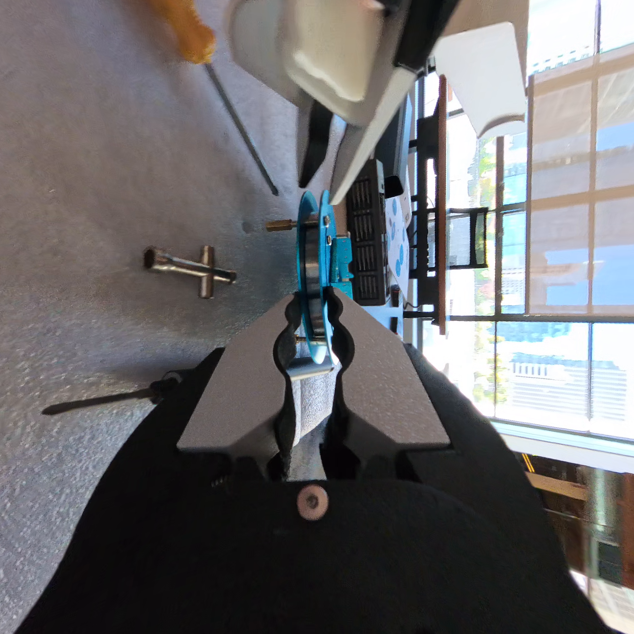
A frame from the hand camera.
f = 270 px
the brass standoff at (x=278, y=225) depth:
6 inches
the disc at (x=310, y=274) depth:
5 inches
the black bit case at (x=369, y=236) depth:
13 inches
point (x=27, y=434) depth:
3 inches
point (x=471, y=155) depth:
123 inches
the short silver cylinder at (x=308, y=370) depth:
8 inches
